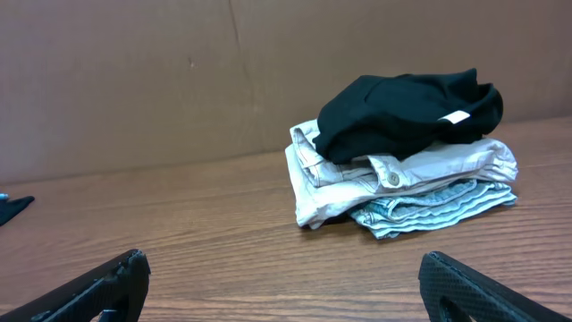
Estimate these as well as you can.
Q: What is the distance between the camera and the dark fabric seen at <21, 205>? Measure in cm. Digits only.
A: 61.7
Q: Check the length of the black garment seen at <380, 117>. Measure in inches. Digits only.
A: 9.4
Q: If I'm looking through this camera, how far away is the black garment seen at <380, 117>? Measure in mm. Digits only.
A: 330
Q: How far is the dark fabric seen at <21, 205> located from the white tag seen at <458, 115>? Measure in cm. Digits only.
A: 82.9
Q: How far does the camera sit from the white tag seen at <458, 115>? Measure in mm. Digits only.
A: 325
